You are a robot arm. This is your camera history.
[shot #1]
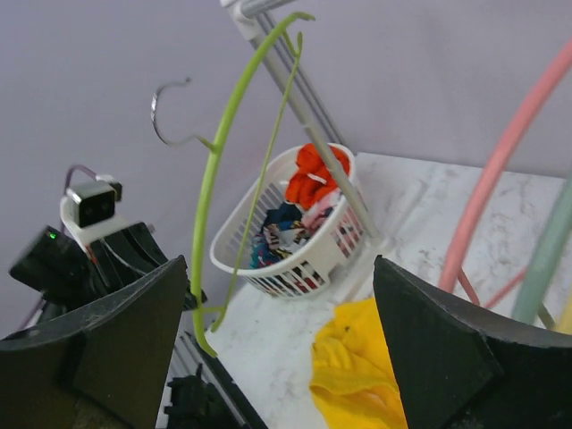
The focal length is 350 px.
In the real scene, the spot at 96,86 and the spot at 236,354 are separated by 66.1 centimeters, point to point.
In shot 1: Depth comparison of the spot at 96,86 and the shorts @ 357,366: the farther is the spot at 96,86.
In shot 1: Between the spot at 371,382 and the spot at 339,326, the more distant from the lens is the spot at 339,326.
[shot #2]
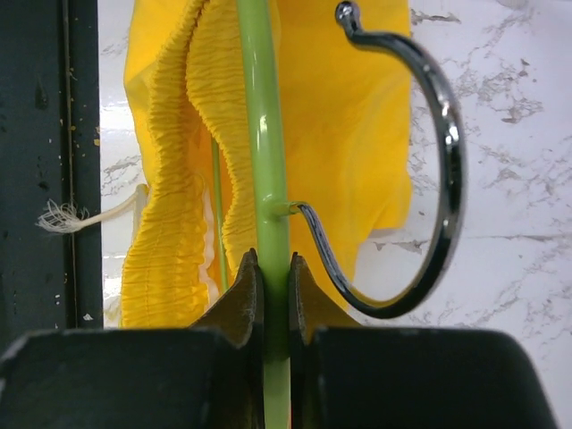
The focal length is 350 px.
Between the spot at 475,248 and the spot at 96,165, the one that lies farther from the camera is the spot at 475,248.
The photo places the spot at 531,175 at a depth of 40.9 centimeters.
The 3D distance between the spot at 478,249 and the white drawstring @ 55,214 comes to 42.7 centimeters.
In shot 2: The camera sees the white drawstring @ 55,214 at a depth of 29.3 centimeters.
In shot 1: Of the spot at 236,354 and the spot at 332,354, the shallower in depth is the spot at 332,354.
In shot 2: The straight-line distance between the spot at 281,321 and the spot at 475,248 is 35.0 centimeters.
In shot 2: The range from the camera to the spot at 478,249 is 39.3 centimeters.
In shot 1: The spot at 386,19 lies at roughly 66.2 centimeters from the camera.
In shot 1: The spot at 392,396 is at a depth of 51.4 centimeters.
